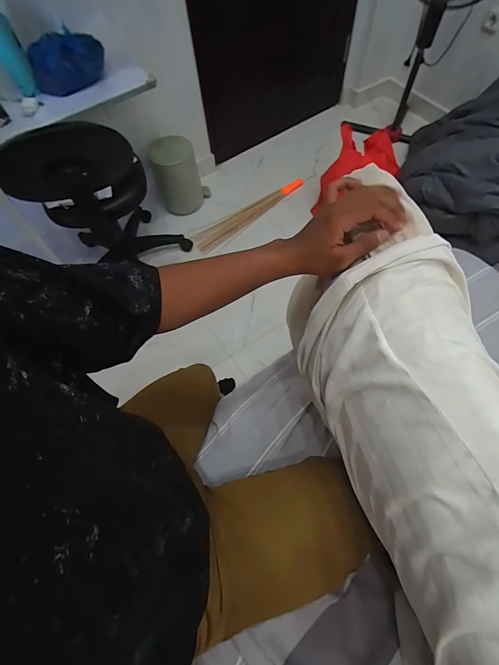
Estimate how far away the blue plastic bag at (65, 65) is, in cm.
111.8
